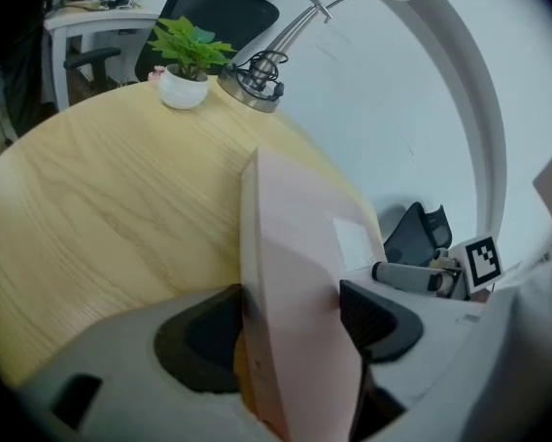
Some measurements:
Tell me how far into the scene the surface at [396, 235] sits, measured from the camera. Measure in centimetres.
Approx. 68.8 centimetres

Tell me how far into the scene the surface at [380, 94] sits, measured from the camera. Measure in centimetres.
Approx. 41.7 centimetres

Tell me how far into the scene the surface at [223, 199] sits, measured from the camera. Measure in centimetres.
Approx. 12.8 centimetres

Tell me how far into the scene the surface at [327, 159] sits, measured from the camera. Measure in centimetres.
Approx. 36.6 centimetres

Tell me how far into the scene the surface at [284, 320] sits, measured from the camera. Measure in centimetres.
Approx. 7.0 centimetres

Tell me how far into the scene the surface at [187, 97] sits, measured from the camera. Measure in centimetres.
Approx. 12.4 centimetres

